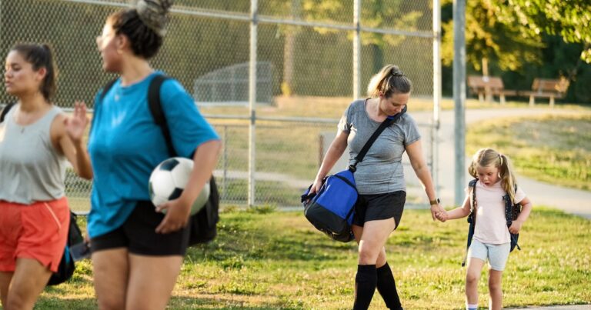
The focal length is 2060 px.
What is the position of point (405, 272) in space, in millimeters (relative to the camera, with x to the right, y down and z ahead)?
(1155, 1232, 21547)

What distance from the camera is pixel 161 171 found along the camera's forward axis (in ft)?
26.4

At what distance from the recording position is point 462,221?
31.9 meters

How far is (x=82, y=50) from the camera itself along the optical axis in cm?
2805

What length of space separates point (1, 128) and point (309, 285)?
9954 millimetres

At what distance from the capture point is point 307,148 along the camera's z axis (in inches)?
1316

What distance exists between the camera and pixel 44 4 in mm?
26719

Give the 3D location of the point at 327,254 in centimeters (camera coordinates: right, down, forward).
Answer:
(39, 122, 2522)

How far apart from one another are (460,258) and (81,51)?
6.46m

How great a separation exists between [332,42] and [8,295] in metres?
22.3

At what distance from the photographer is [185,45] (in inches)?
1195

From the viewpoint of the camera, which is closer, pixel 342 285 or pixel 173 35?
pixel 342 285

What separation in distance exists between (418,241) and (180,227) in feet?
64.0

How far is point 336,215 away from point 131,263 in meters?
5.70

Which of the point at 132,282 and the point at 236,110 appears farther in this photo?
the point at 236,110

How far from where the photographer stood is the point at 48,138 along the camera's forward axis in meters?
9.91

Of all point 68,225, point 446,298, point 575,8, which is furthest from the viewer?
point 575,8

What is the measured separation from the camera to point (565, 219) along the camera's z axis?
3378 centimetres

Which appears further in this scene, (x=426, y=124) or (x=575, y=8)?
(x=426, y=124)

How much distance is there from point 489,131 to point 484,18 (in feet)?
34.5

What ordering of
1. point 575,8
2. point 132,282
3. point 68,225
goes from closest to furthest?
point 132,282
point 68,225
point 575,8

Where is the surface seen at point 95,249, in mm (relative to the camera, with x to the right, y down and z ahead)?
(-825, 391, 8508)

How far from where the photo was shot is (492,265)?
1450 centimetres
